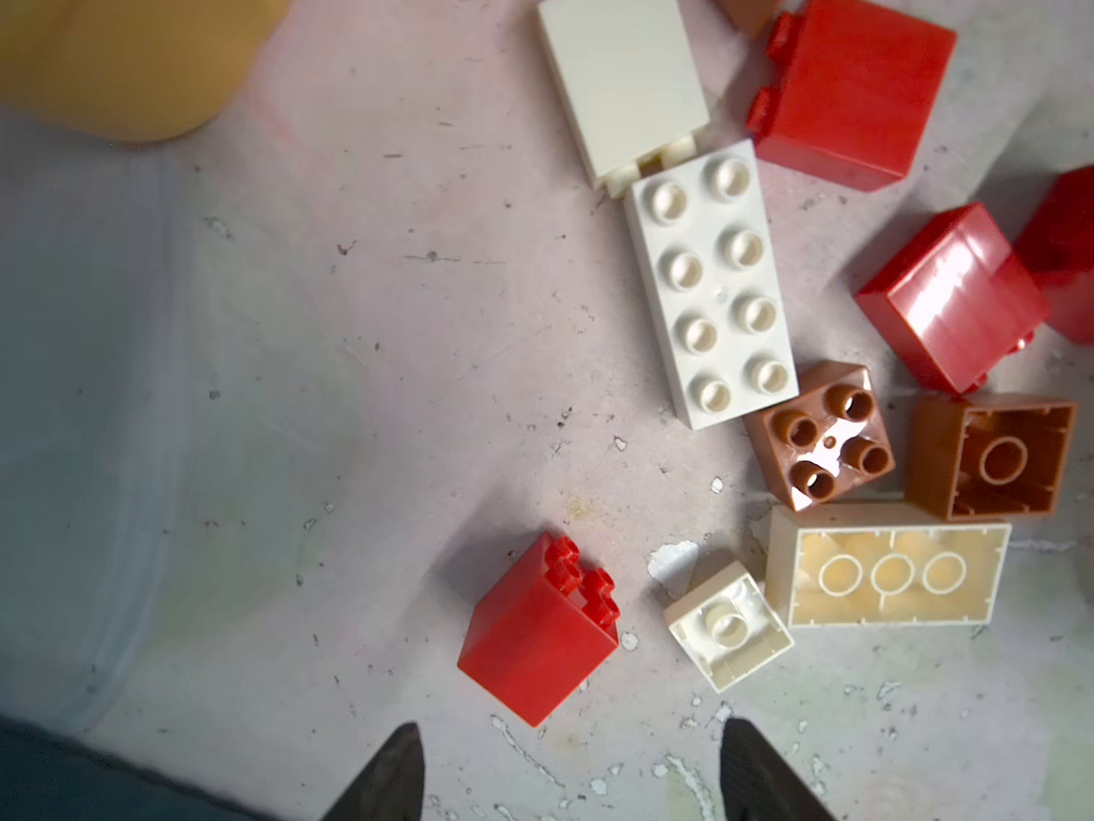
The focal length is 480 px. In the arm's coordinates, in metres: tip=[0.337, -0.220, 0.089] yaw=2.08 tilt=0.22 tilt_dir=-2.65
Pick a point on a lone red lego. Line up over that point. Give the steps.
Lone red lego: pixel (537, 641)
Going straight down, the gripper lands at: (572, 593)
Offset right in the picture ≈ -0.011 m
Offset up in the picture ≈ -0.013 m
Picture right, in the arm's axes = (cos(yaw), sin(yaw)) = (cos(2.08), sin(2.08)) = (-0.487, 0.873)
Picture up, in the arm's axes = (-sin(yaw), cos(yaw)) = (-0.873, -0.487)
Move = offset right × picture right + offset up × picture up = -0.011 × (-0.487, 0.873) + (-0.013) × (-0.873, -0.487) = (0.017, -0.003) m
Goal = tip + move = (0.337, -0.220) + (0.017, -0.003) = (0.354, -0.223) m
Distance to move = √(0.017² + (-0.003)²) = 0.017 m
Already lined up (within 0.02 m)? 0.017 < 0.02, so yes
